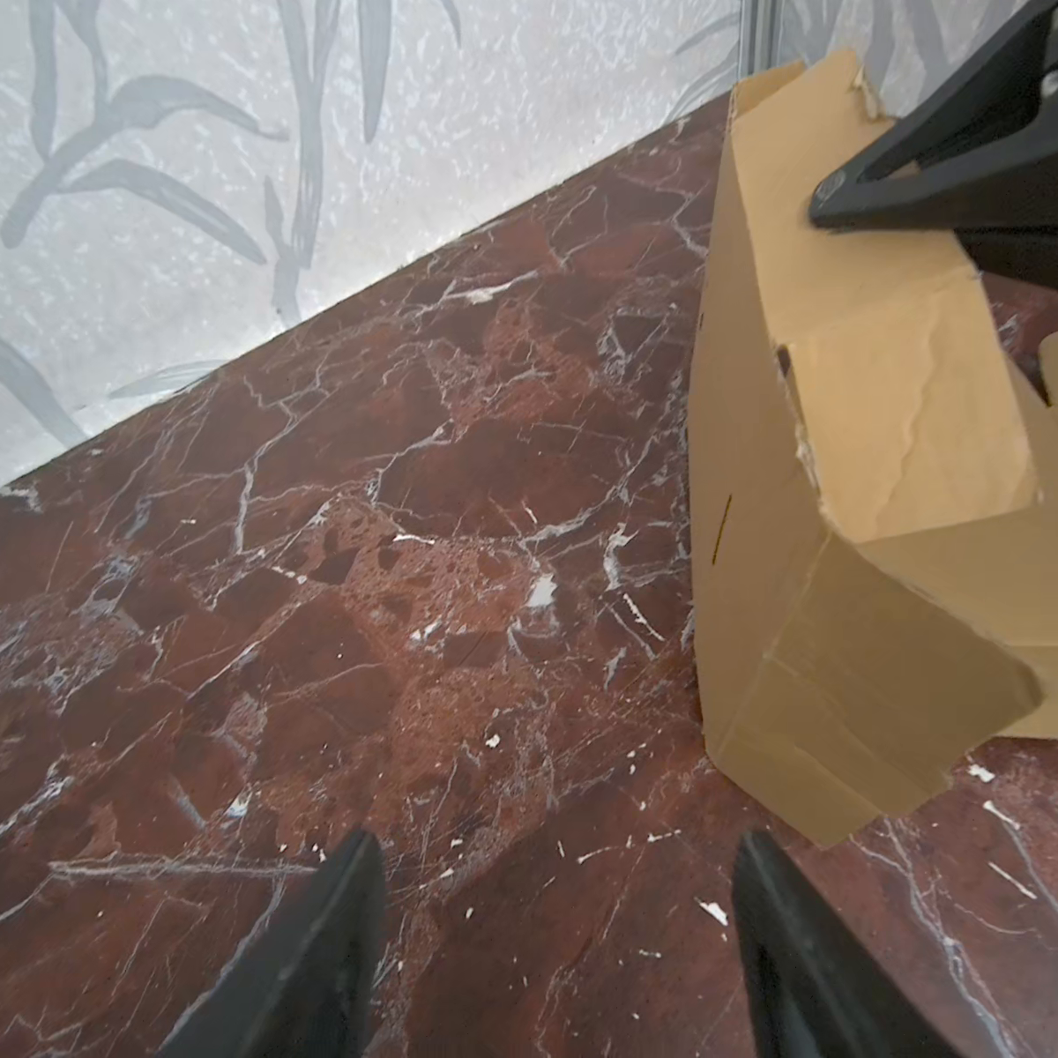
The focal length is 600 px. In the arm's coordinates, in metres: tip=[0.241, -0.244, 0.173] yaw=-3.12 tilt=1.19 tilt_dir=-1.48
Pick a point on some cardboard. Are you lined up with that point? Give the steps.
Cardboard: at (870, 446)
Going straight down, the gripper lands at: (626, 989)
Error right in the image ≈ 0.080 m
Error up in the image ≈ 0.089 m
Image right, in the arm's axes = (cos(yaw), sin(yaw)) = (cos(-3.12), sin(-3.12)) = (-1.000, -0.022)
Image up, in the arm's axes = (-sin(yaw), cos(yaw)) = (0.022, -1.000)
Move = error right * image right + error up * image up = 0.080 * (-1.000, -0.022) + 0.089 * (0.022, -1.000) = (-0.078, -0.091) m
New position = tip + move = (0.241, -0.244) + (-0.078, -0.091) = (0.163, -0.335) m
Length of the move = sqrt((-0.078)^2 + (-0.091)^2) = 0.120 m
Lined up (within 0.02 m)? 0.120 >= 0.02, so no
